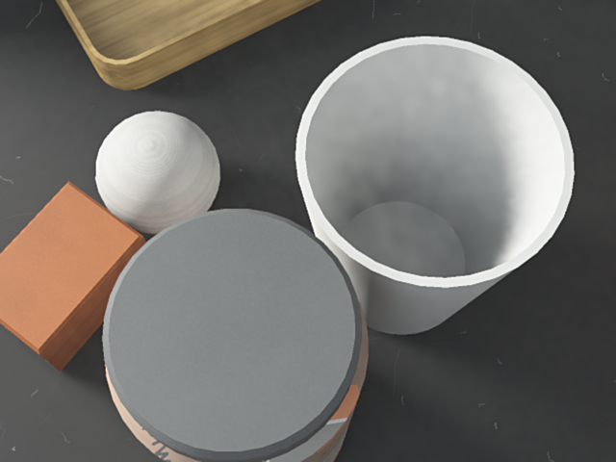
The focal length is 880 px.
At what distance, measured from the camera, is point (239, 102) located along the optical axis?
16.45 inches

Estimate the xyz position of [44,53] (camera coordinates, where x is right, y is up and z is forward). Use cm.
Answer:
(-12.8, 8.6, 42.6)

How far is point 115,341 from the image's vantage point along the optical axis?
238mm

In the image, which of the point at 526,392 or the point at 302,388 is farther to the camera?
the point at 526,392

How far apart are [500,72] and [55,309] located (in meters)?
0.191

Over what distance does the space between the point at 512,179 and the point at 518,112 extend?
30 millimetres

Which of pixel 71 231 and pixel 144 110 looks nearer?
pixel 71 231

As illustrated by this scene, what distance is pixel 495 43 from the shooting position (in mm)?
431

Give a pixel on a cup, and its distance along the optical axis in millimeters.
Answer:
(431, 175), 372 millimeters

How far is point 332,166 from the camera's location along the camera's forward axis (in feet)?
1.106

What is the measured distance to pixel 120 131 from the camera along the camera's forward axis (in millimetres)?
359

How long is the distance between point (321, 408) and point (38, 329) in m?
0.154

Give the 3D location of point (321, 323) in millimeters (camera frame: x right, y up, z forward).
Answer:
(4, -25, 241)

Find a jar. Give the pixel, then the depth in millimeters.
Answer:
(236, 342), 238 millimeters

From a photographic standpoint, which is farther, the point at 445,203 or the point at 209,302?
the point at 445,203

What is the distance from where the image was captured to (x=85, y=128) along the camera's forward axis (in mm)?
412

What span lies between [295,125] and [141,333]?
195mm

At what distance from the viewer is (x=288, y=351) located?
238 mm

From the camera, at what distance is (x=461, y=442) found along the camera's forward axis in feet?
1.184
